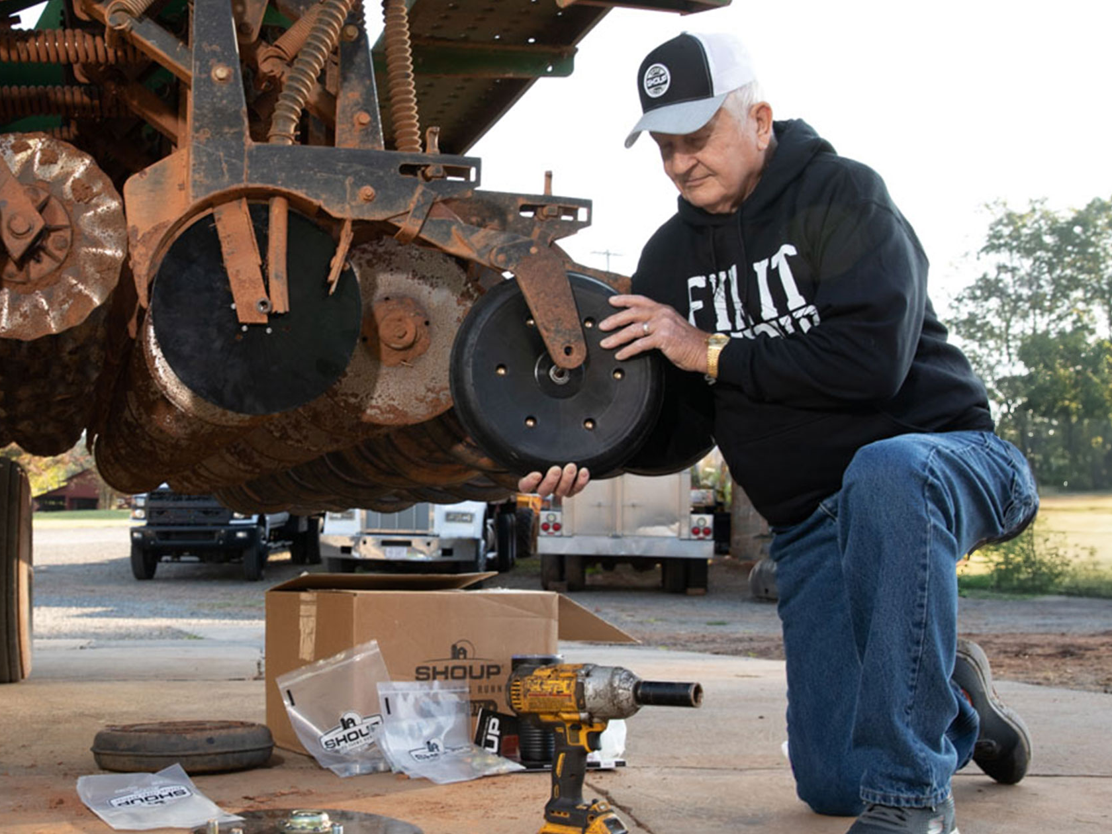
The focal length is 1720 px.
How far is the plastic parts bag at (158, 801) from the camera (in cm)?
325.4
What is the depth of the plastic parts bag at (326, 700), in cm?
398.8
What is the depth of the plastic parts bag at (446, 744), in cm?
393.2
